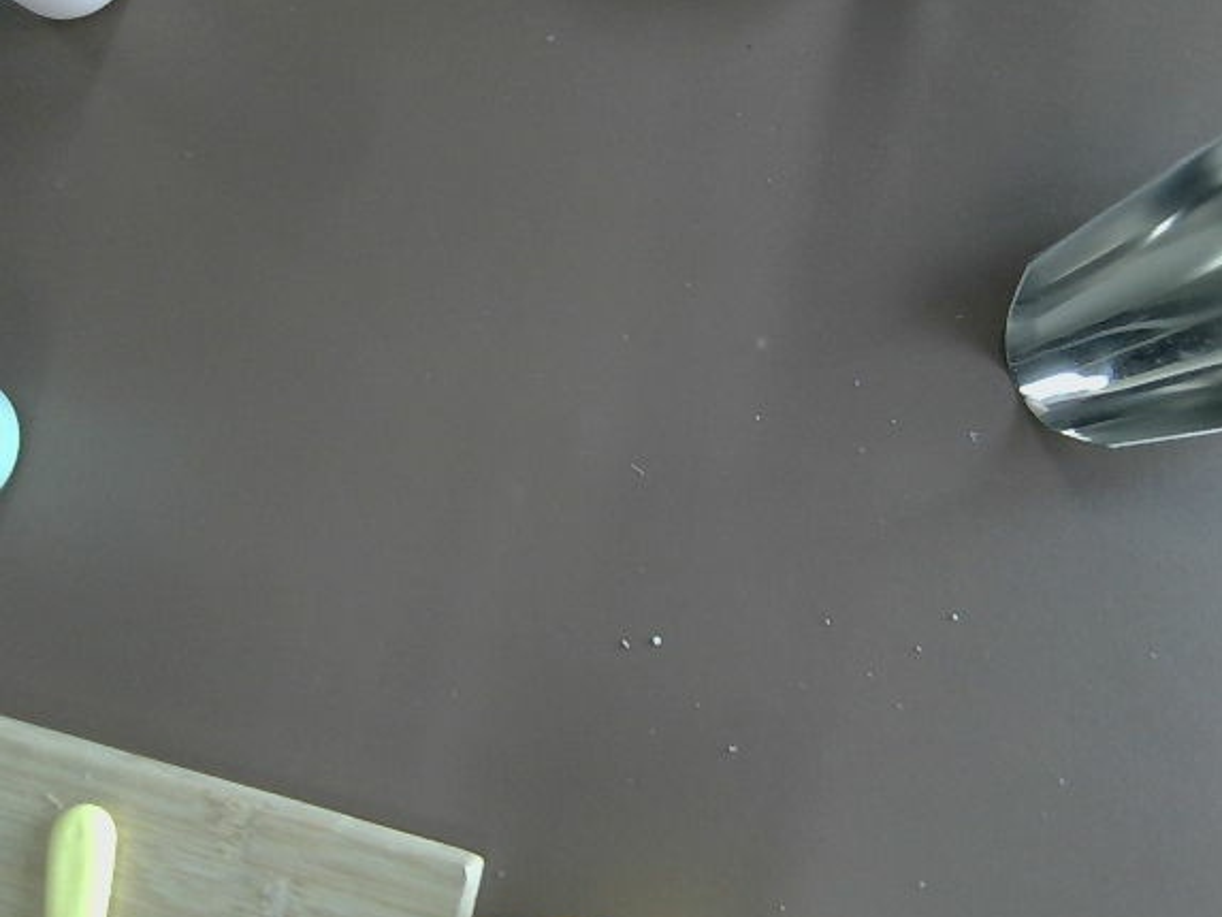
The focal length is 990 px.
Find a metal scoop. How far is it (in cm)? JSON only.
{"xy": [1197, 303], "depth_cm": 32.3}
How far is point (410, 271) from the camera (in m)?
0.380
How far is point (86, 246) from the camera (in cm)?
39.6
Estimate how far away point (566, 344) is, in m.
0.370
